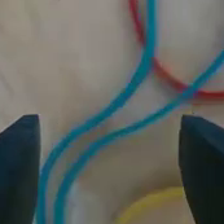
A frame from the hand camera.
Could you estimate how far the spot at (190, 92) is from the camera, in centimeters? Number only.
11.4

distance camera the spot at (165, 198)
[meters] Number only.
0.116

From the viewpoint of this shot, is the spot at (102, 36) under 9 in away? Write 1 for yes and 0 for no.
1

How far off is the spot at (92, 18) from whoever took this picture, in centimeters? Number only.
11.8

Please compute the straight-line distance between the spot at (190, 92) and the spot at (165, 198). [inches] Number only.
1.1

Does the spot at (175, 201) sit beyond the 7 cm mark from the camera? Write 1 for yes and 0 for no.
1

